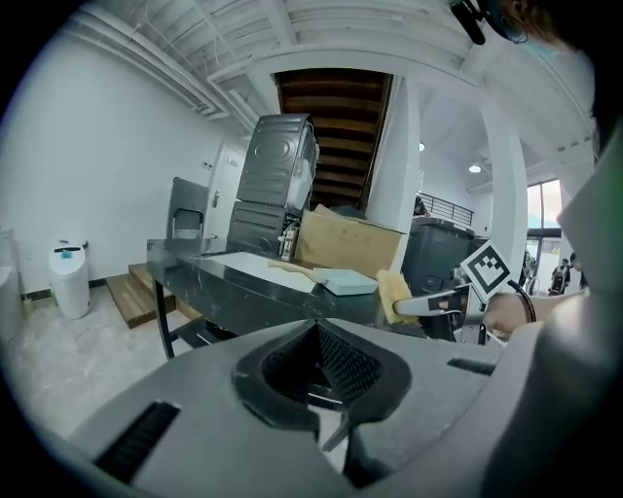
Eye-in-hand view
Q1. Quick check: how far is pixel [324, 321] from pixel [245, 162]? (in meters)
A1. A string stretched from pixel [324, 321] to pixel [245, 162] would measure 1.43 m.

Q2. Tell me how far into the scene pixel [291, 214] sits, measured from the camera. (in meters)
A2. From the lens, pixel [291, 214] is about 1.17 m away.

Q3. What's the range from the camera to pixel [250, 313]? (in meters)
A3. Measured from the camera, pixel [250, 313] is 0.33 m away.

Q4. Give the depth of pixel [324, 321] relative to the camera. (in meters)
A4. Along the camera's viewing axis, pixel [324, 321] is 0.10 m out.

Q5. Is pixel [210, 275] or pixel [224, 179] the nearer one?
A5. Checking pixel [210, 275] against pixel [224, 179], the one with less depth is pixel [210, 275].

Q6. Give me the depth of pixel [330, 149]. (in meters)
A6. Along the camera's viewing axis, pixel [330, 149] is 1.89 m out.

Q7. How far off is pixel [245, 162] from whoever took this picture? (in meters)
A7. The estimated depth of pixel [245, 162] from the camera is 1.12 m.

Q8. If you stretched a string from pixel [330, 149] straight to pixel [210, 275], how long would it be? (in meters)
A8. Pixel [210, 275] lies at a distance from pixel [330, 149] of about 2.21 m.

